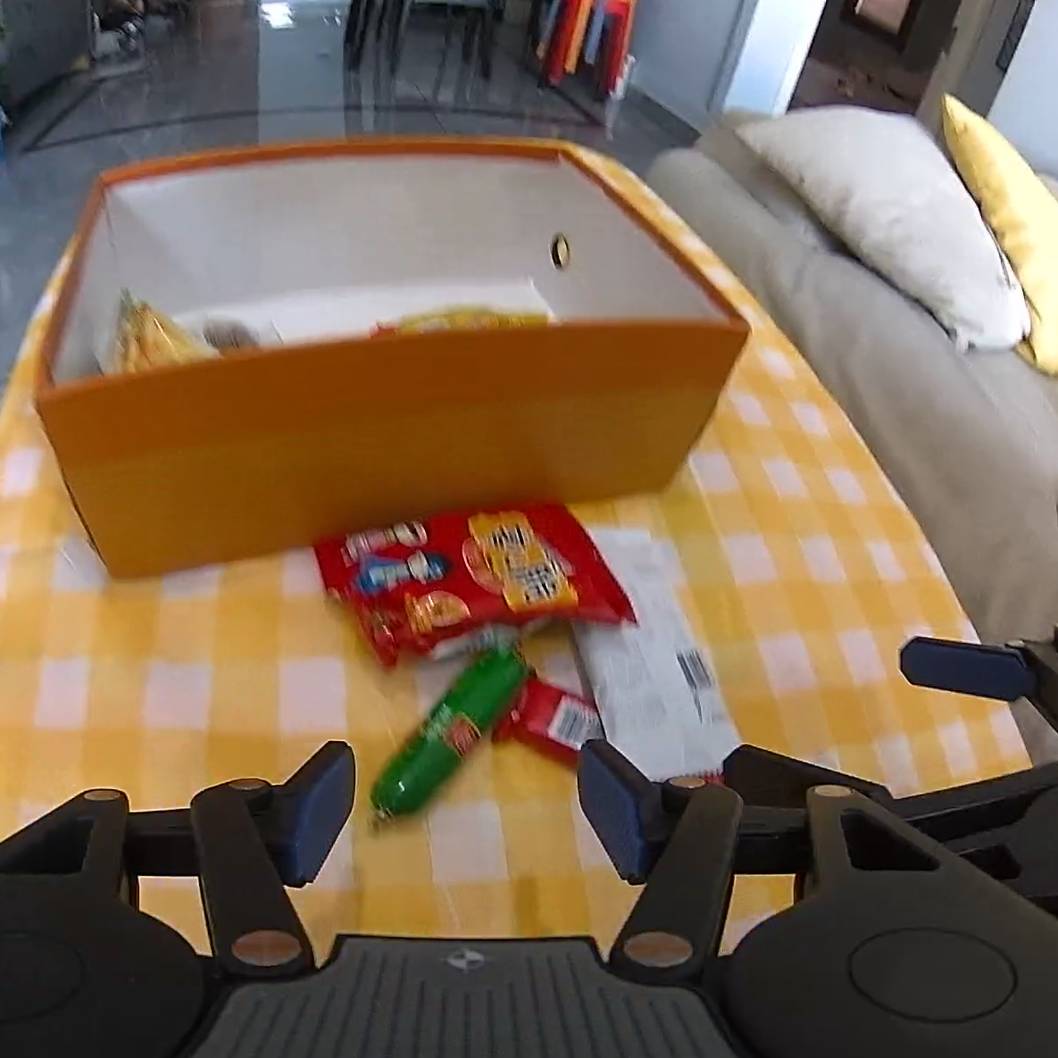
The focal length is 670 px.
### Which is longer in reality, the orange box seen at [329, 429] or the green tube?
the orange box

### Going by the photo, to move the green tube to where the orange box seen at [329, 429] is, would you go right or left?
left

### which way does the yellow checked cloth seen at [171, 687] need to move to get to the green tube? left or right?
right

### In this photo, which way must the orange box seen at [329, 429] travel vertically to reach the green tube: up or down?
down

### with the yellow checked cloth seen at [171, 687] as reference, is the orange box seen at [329, 429] up or down in the image
up

